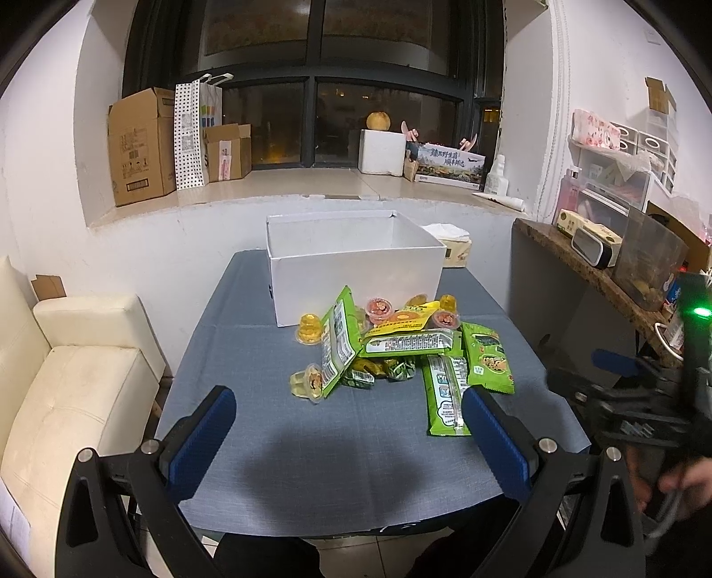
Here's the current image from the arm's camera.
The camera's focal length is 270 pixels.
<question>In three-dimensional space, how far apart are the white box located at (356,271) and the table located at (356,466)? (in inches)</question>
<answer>Approx. 10.5 inches</answer>
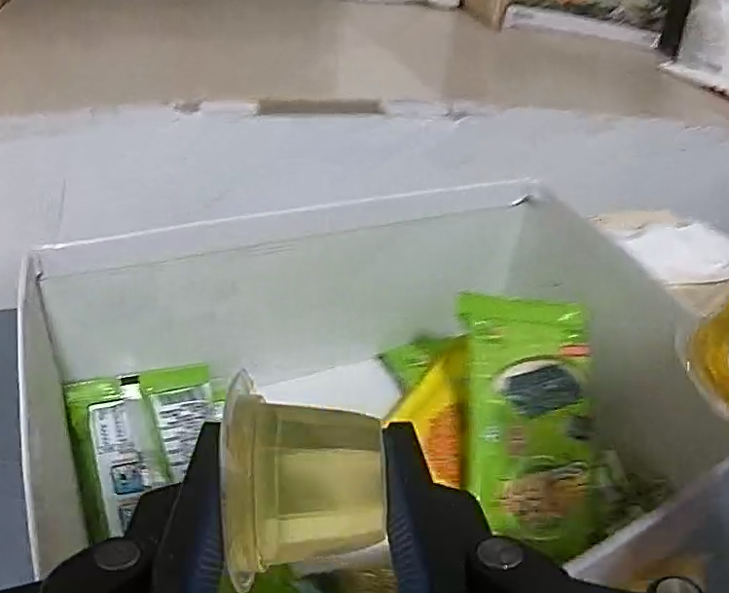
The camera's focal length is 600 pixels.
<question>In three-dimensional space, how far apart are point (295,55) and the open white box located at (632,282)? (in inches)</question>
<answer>Approx. 13.0 inches</answer>
